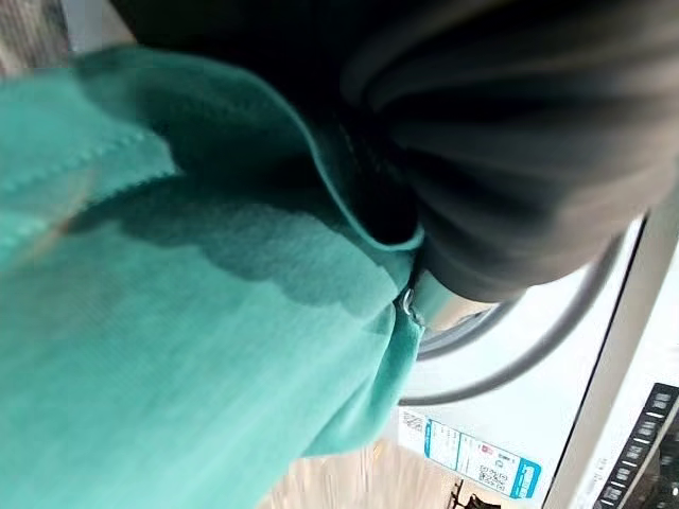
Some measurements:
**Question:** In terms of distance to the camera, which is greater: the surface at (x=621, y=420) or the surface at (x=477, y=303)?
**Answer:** surface at (x=621, y=420)

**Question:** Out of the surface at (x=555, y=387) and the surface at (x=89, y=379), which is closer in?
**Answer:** surface at (x=89, y=379)

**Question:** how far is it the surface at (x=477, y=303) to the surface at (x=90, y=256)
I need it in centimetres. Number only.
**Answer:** 9.2

